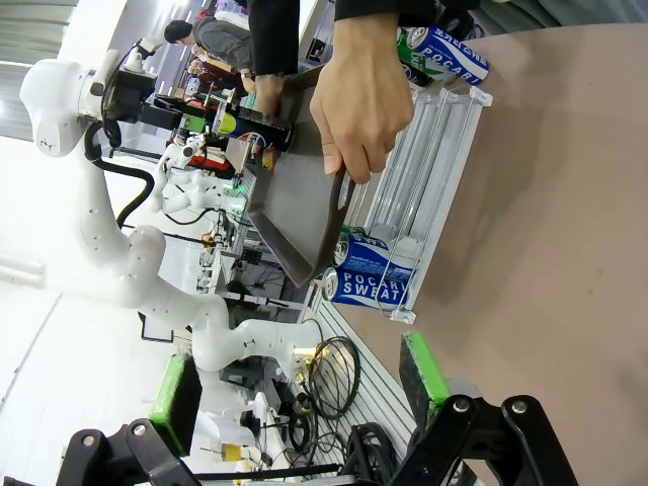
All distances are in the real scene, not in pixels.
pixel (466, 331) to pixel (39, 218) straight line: 4721 mm
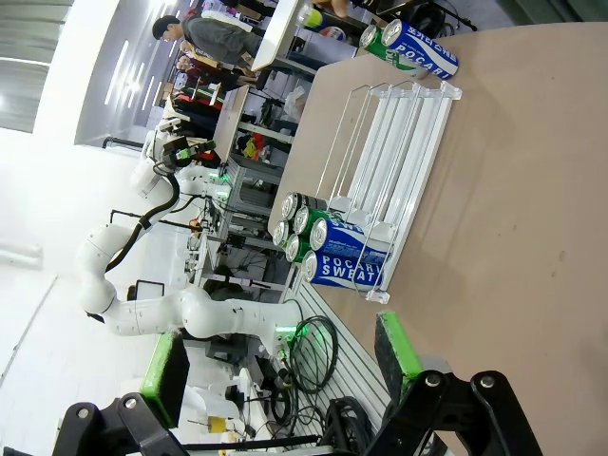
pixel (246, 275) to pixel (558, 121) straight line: 3261 mm
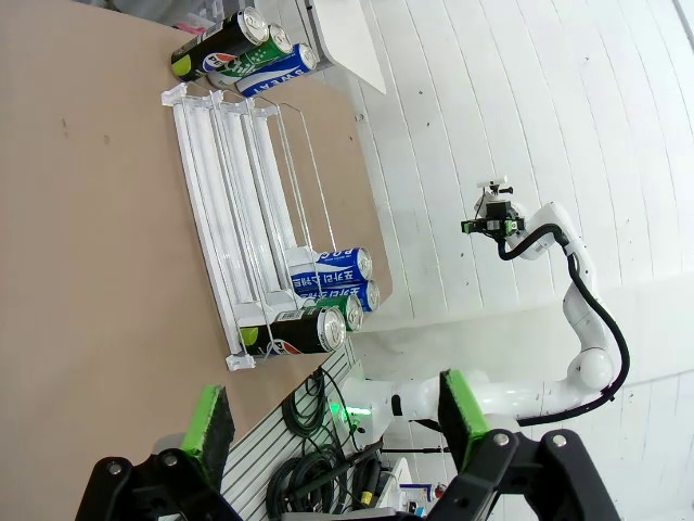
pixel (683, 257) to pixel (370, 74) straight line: 1839 mm
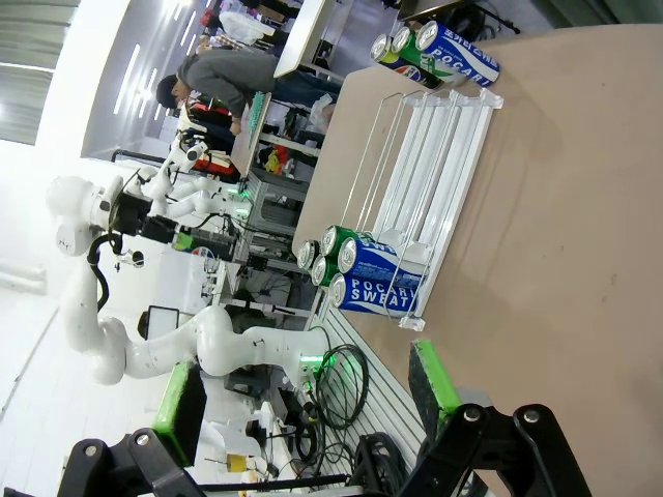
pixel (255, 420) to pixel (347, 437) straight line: 519 mm
